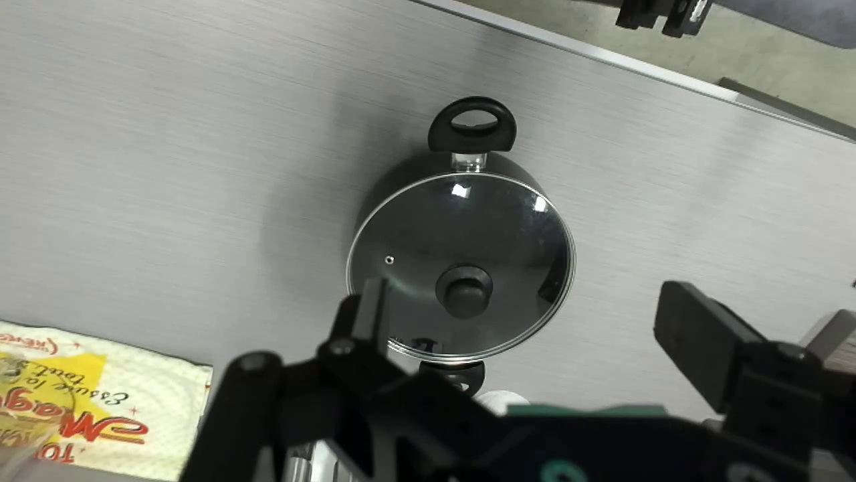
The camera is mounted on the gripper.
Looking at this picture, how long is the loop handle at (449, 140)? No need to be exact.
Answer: about 8 cm
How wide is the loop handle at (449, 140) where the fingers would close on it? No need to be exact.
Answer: about 6 cm
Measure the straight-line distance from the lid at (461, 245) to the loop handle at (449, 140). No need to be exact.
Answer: about 11 cm
